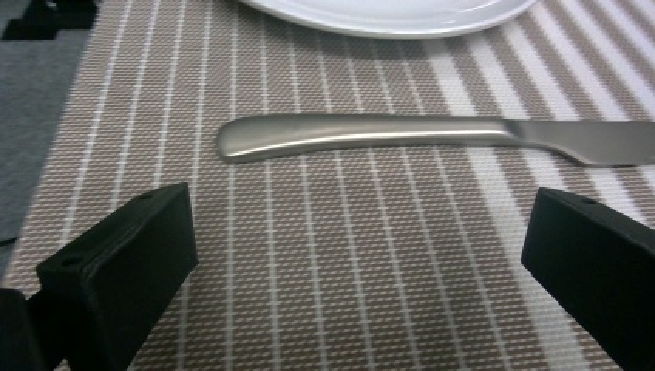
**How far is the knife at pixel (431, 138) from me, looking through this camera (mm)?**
132 mm.

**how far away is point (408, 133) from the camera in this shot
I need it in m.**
0.13 m.

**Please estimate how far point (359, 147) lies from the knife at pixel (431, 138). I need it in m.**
0.03 m.

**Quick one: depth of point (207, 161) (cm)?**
12 cm.

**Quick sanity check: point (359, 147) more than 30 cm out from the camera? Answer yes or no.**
No.

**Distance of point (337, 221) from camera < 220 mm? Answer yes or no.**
Yes.

